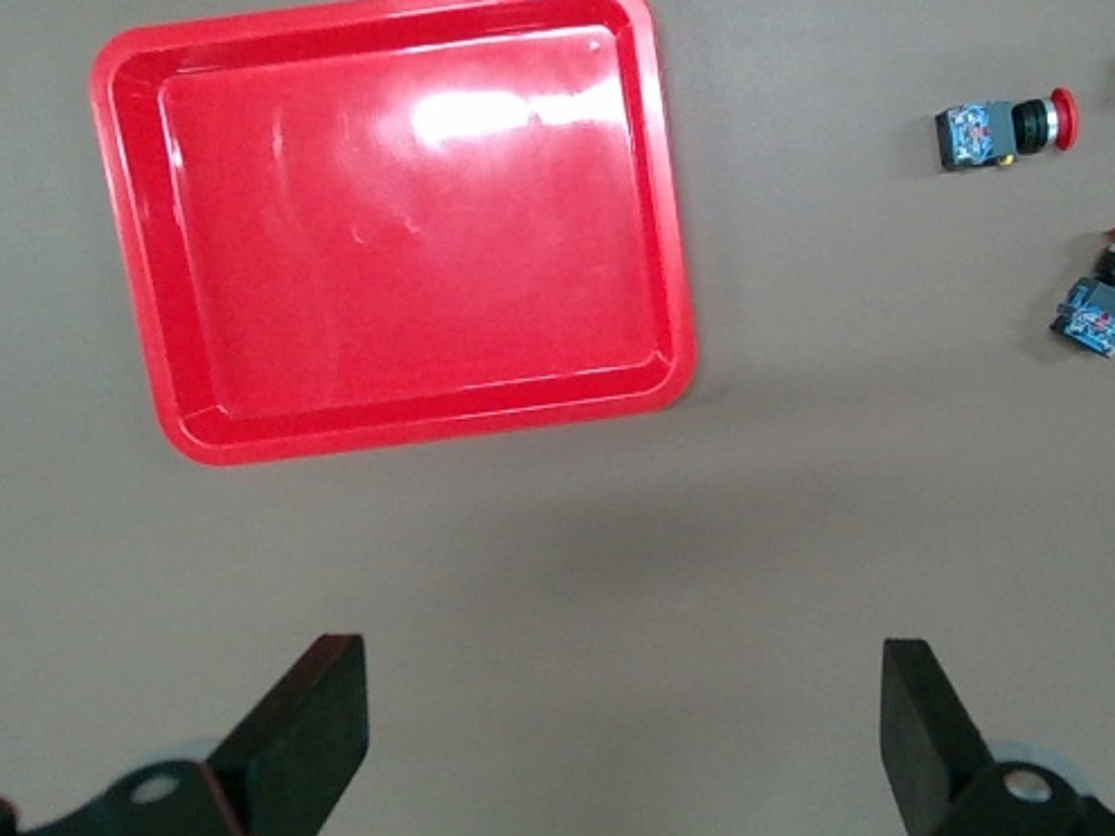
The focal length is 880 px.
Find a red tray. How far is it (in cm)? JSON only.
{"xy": [395, 215], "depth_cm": 54.3}
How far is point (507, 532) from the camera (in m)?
0.57
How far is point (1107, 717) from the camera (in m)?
0.60
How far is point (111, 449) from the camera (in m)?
0.56
